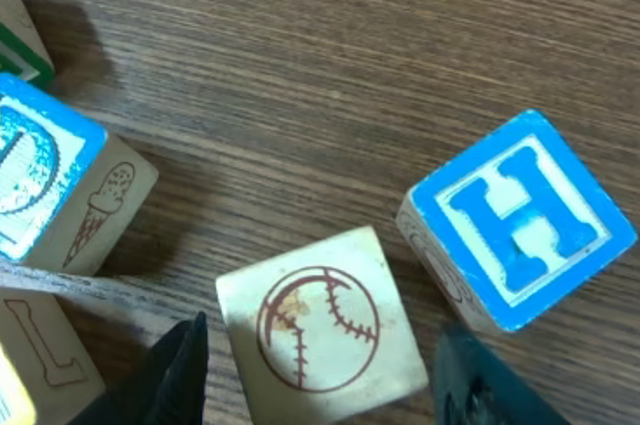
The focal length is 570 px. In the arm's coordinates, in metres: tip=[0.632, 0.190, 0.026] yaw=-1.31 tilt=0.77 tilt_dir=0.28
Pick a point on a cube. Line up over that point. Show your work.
Cube: pixel (328, 359)
Spot straight below the gripper: (319, 348)
Offset right in the image ≈ 0.002 m
Offset up in the image ≈ -0.001 m
Image right, in the arm's axes = (cos(yaw), sin(yaw)) = (cos(-1.31), sin(-1.31)) = (0.258, -0.966)
Image up, in the arm's axes = (-sin(yaw), cos(yaw)) = (0.966, 0.258)
Move = offset right · image right + offset up · image up = 0.002 · (0.258, -0.966) + (-0.001) · (0.966, 0.258) = (0.000, -0.002) m
Goal = tip + move = (0.632, 0.190) + (0.000, -0.002) = (0.632, 0.188) m
Length of the move = √(0.000² + (-0.002)²) = 0.002 m
Lined up before moving (within 0.02 m)? 0.002 < 0.02, so yes
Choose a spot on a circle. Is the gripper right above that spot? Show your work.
Circle: pixel (320, 316)
Spot straight below the gripper: (319, 348)
Offset right in the image ≈ 0.000 m
Offset up in the image ≈ 0.005 m
Image right, in the arm's axes = (cos(yaw), sin(yaw)) = (cos(-1.31), sin(-1.31)) = (0.258, -0.966)
Image up, in the arm's axes = (-sin(yaw), cos(yaw)) = (0.966, 0.258)
Move = offset right · image right + offset up · image up = 0.000 · (0.258, -0.966) + 0.005 · (0.966, 0.258) = (0.005, 0.001) m
Goal = tip + move = (0.632, 0.190) + (0.005, 0.001) = (0.637, 0.191) m
Length of the move = √(0.005² + 0.001²) = 0.005 m
Lined up (within 0.02 m)? 0.005 < 0.02, so yes
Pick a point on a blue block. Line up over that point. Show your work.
Blue block: pixel (529, 227)
Spot straight below the gripper: (319, 348)
Offset right in the image ≈ 0.036 m
Offset up in the image ≈ 0.020 m
Image right, in the arm's axes = (cos(yaw), sin(yaw)) = (cos(-1.31), sin(-1.31)) = (0.258, -0.966)
Image up, in the arm's axes = (-sin(yaw), cos(yaw)) = (0.966, 0.258)
Move = offset right · image right + offset up · image up = 0.036 · (0.258, -0.966) + 0.020 · (0.966, 0.258) = (0.029, -0.030) m
Goal = tip + move = (0.632, 0.190) + (0.029, -0.030) = (0.661, 0.160) m
Length of the move = √(0.029² + (-0.030)²) = 0.042 m
Lined up before moving (within 0.02 m)? 0.042 ≥ 0.02, so no
